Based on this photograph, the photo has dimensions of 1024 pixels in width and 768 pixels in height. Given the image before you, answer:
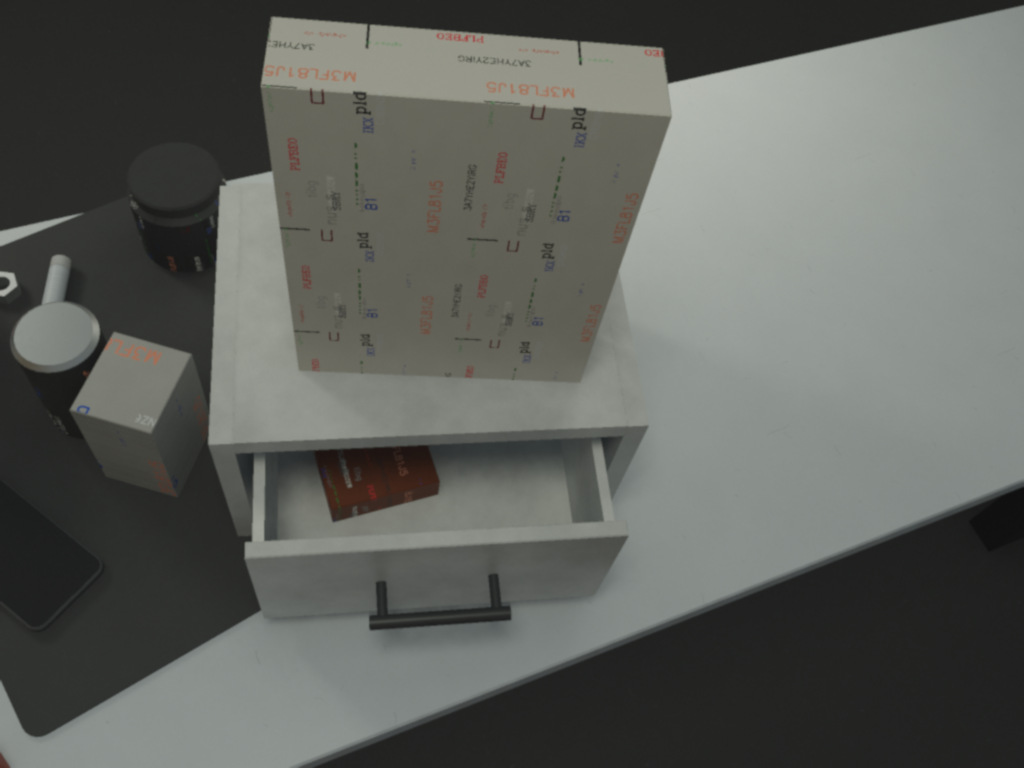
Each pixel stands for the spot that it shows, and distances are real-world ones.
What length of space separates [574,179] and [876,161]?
72.4cm

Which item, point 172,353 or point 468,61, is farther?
point 172,353

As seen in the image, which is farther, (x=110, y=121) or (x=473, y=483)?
(x=110, y=121)

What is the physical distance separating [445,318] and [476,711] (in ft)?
3.230

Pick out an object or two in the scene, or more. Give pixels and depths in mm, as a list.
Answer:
- box (455, 193): 569 mm

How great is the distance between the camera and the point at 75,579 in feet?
2.637

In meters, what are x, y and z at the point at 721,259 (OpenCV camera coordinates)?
(0.220, -0.131, 1.059)

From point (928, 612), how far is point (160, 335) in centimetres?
132.5

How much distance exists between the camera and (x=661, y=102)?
0.523m

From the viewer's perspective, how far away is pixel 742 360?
997 mm

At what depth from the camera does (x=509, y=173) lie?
1.822 ft

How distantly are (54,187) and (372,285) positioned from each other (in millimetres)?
1504

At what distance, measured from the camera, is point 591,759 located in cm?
149.0

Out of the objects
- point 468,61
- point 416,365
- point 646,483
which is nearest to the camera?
point 468,61

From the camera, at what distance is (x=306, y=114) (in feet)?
1.688

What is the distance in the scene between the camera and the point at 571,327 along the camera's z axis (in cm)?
69.1

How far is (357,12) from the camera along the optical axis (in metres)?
2.229

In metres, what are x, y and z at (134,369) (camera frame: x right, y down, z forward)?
(-0.292, -0.011, 0.778)
